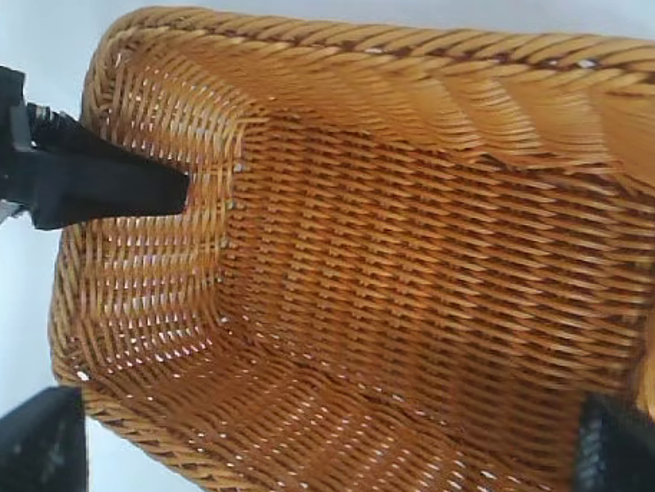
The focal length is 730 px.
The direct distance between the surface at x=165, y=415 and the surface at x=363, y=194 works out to 13.9 centimetres.
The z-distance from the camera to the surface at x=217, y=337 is 40.0 centimetres.
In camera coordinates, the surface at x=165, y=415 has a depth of 33.2 centimetres.
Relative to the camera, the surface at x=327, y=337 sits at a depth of 36.2 centimetres.
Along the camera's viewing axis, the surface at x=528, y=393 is 29.7 centimetres out.
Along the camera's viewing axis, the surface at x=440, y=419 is 32.2 centimetres out.
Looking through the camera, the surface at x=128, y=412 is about 33.1 centimetres away.
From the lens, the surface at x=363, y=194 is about 34.9 centimetres away.
